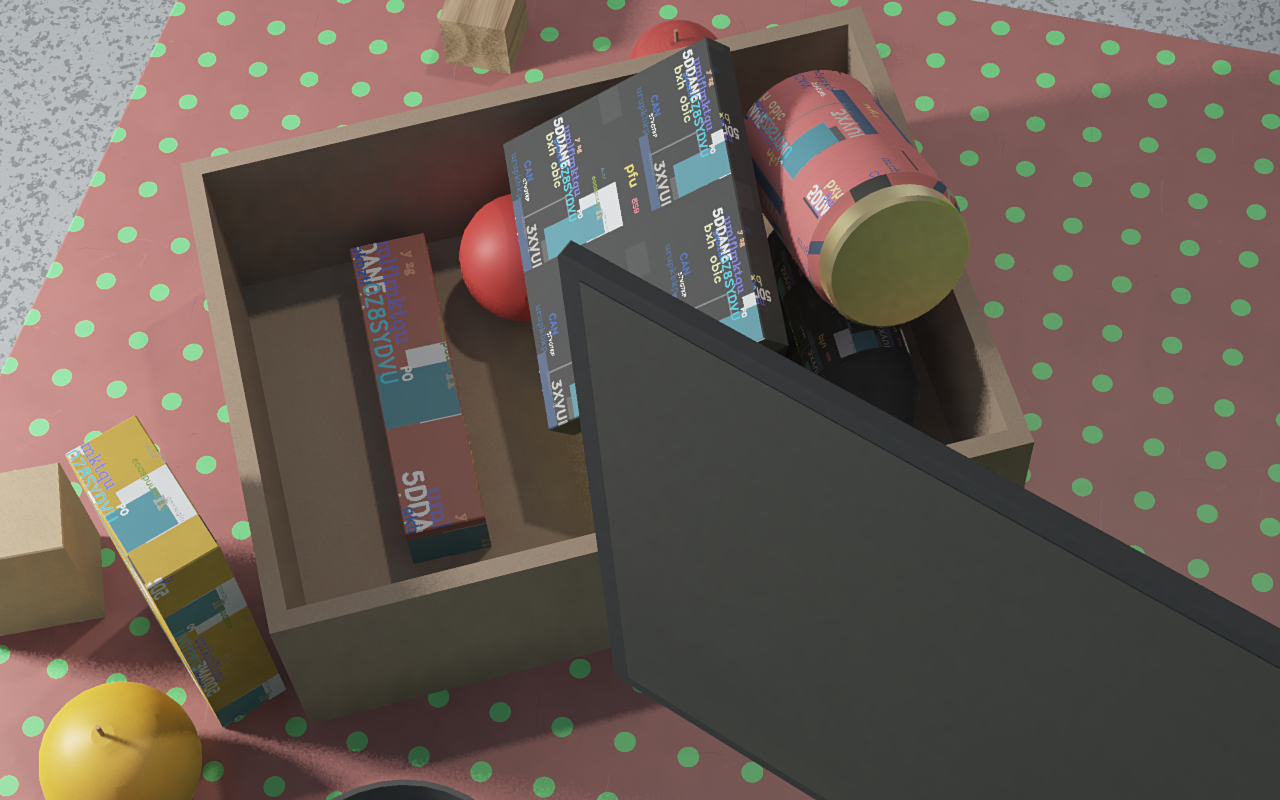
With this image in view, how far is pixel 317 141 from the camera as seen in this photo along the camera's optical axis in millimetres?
1273

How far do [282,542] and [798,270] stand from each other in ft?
1.065

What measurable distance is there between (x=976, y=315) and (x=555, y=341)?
22.9 cm

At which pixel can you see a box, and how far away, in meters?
(646,205), 1.211 meters

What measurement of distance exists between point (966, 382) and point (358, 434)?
1.160ft

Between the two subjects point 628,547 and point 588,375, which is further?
point 628,547

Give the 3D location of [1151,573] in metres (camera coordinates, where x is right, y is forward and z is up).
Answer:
(0.161, 0.711, -0.055)

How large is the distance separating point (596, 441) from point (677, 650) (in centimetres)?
16.5

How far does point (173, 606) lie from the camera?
1.099 m

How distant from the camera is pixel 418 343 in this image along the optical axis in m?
1.296

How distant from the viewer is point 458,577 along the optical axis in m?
1.132

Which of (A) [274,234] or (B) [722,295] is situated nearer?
(B) [722,295]

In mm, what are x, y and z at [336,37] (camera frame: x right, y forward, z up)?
(-197, 1465, 236)

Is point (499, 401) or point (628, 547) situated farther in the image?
point (499, 401)

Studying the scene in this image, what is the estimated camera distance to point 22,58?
2.471 meters

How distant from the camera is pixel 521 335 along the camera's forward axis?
134.0 cm

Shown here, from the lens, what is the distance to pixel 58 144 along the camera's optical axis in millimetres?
2410

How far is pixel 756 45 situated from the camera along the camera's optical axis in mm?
1294
